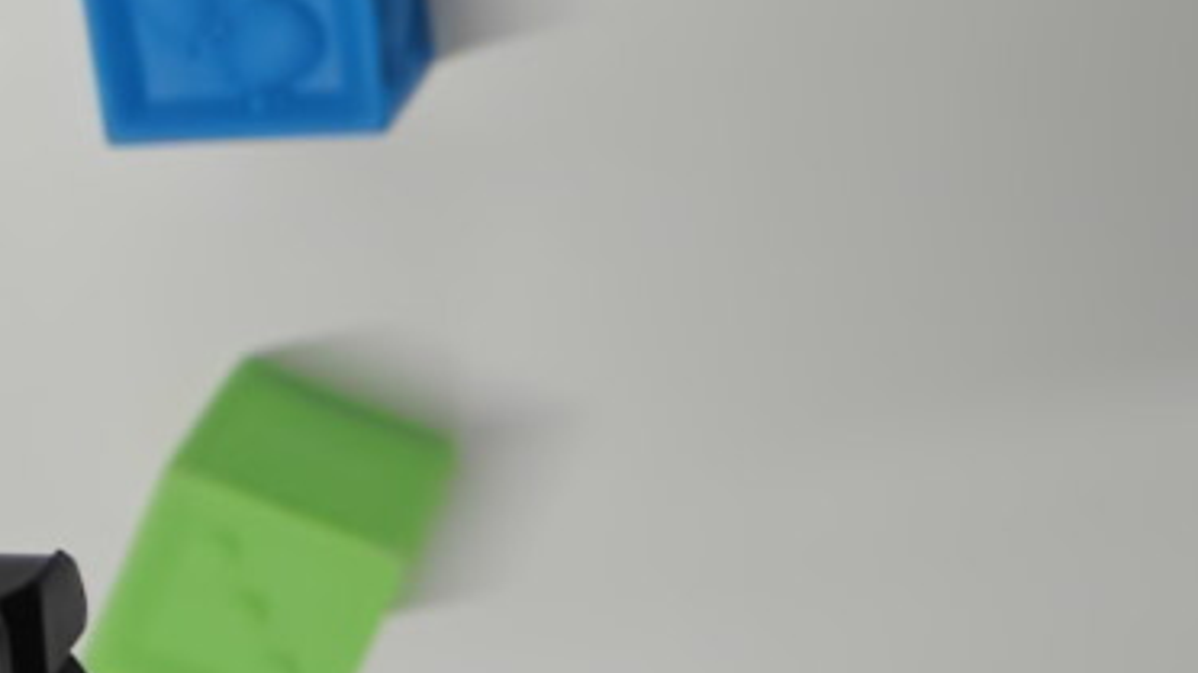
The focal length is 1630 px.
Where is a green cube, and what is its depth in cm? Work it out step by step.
Position in the image: (281, 539)
Edge pixels: (153, 505), (388, 609)
Size in pixels = sqrt((388 - 153)^2 + (609 - 505)^2) = 257 px
True size: about 5.3 cm
Distance = focal length * true size / size in pixels = 1630 * 5.3 / 257 = 33.6 cm
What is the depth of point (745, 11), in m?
0.36
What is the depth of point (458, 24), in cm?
36.0
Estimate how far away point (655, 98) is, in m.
0.37
